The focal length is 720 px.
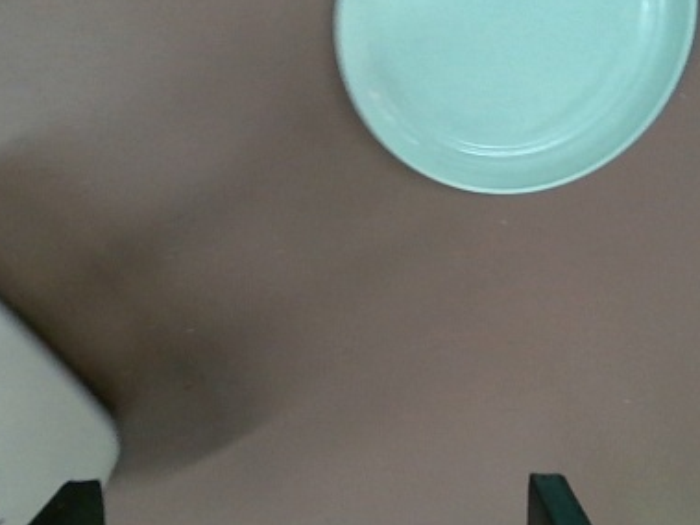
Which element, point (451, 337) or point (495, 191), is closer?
point (495, 191)

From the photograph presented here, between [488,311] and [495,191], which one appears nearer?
[495,191]

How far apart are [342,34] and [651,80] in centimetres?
18.4

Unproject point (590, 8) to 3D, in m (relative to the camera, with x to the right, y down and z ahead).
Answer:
(0.139, -0.147, 0.402)

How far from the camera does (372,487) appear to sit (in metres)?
0.594

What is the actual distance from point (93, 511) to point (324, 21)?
1.091 ft

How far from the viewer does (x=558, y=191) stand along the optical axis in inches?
18.28

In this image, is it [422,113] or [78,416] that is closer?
[422,113]

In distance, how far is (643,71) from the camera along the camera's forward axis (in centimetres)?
41.3

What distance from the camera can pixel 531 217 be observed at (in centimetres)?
47.4

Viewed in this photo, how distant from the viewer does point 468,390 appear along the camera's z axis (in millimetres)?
544

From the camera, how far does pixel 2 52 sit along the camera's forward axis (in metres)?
0.433

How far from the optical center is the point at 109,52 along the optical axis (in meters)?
0.431

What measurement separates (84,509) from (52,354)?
0.424 m

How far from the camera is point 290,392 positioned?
1.806 feet

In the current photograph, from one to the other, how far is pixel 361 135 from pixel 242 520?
13.92 inches

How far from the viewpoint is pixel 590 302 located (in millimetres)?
504

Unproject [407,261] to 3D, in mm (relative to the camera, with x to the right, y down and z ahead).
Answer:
(40, -1, 493)

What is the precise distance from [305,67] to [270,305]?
0.173m

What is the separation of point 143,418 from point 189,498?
88 mm

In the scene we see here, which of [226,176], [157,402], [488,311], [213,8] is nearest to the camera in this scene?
[213,8]

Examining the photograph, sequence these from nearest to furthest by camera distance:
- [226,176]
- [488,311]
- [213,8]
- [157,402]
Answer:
1. [213,8]
2. [226,176]
3. [488,311]
4. [157,402]

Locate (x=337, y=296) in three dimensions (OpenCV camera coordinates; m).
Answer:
(-0.009, 0.024, 0.508)
